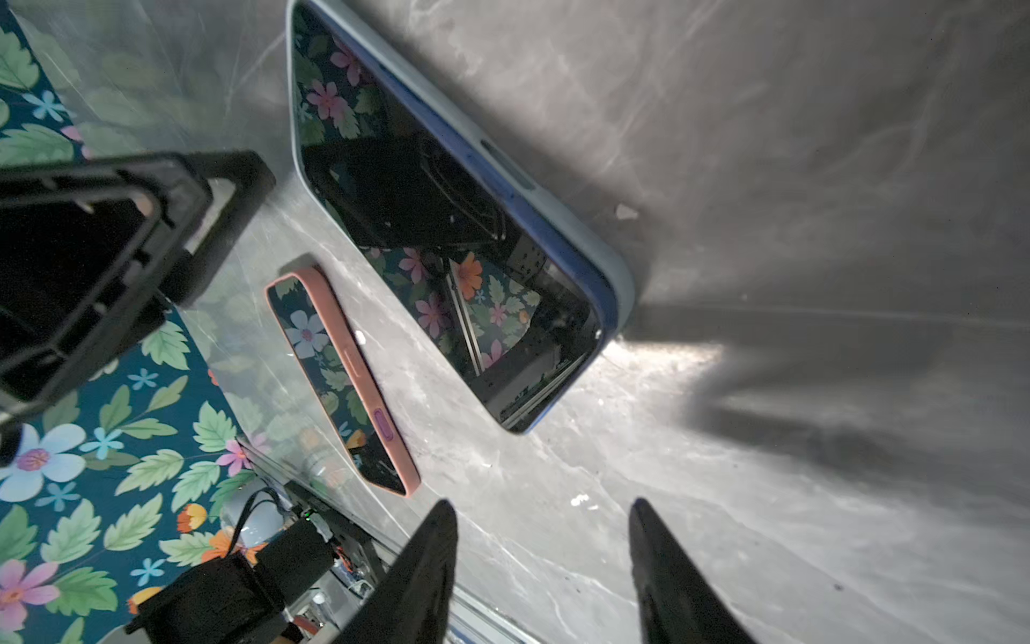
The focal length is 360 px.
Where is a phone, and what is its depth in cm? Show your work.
Pixel: (306, 307)
Opposite edges: (288, 273), (396, 493)
Size in pixels = sqrt((396 - 288)^2 + (493 - 273)^2) = 245 px
Physical size: about 15.2 cm
Depth = focal length * physical size / size in pixels = 360 * 15.2 / 245 = 22.3 cm
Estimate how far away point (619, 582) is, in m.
0.157
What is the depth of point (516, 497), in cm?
17.8
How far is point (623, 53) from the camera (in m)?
0.082
